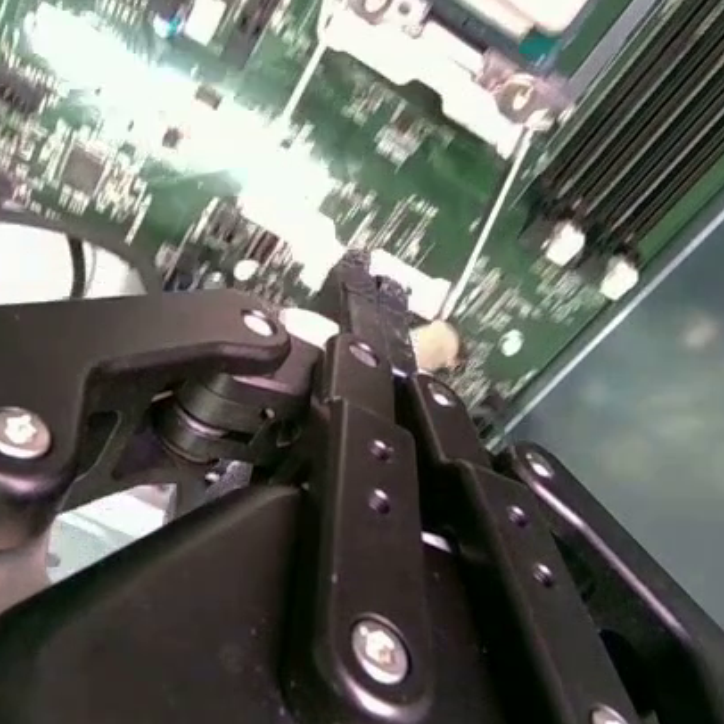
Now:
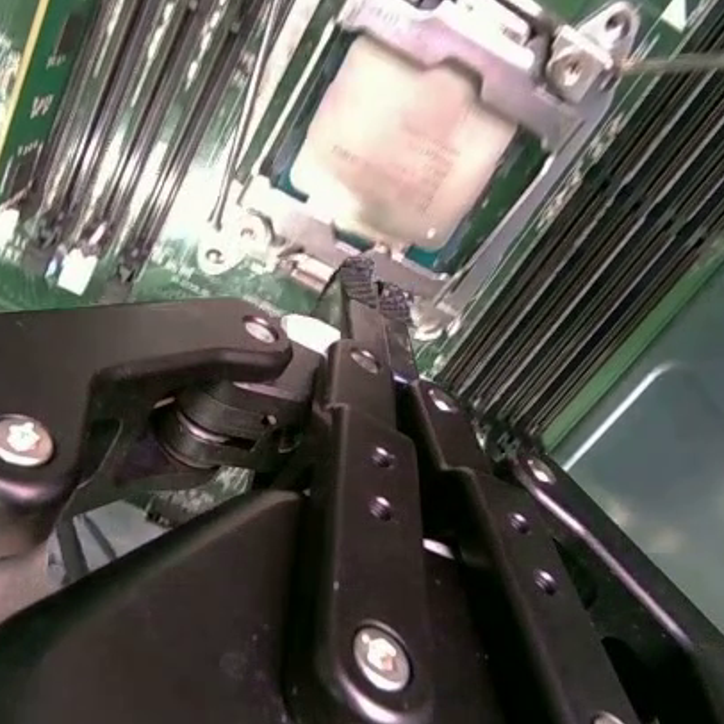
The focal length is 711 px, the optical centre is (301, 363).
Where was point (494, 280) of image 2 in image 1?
[612, 69]
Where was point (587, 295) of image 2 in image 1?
[702, 90]
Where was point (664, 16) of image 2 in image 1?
out of view
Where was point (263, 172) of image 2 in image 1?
out of view
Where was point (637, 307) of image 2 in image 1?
out of view
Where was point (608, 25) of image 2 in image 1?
out of view
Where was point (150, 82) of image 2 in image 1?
out of view
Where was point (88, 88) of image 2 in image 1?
out of view
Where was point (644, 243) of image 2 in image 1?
out of view
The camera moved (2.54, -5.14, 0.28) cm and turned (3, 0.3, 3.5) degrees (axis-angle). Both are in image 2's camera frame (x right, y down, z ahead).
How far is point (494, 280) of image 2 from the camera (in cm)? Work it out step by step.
In image 1: (612, 69)
Lens distortion: small
With the camera's turn undone = (612, 69) rotated by (-3, -0.3, -3.5) degrees = (584, 95)
Parallax in y = 95 - 280 = -185 px
Pixels from centre = 95 - 363 = -268 px
Depth = (focal length * move down - pixels from centre * move ahead) / parallax = (711 * (-5.14) - (-268) * 0.28) / (-185) = (-3654.54 - (-75.04)) / (-185) = -3579.5 / (-185) = 19.3 cm
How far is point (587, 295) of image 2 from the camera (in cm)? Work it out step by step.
In image 1: (702, 90)
Lens distortion: small
With the camera's turn undone = (702, 90) rotated by (-3, -0.3, -3.5) degrees = (674, 109)
Parallax in y = 109 - 295 = -186 px
Pixels from centre = 109 - 363 = -254 px
Depth = (focal length * move down - pixels from centre * move ahead) / parallax = (711 * (-5.14) - (-254) * 0.28) / (-186) = (-3654.54 - (-71.12)) / (-186) = -3583.42 / (-186) = 19.3 cm
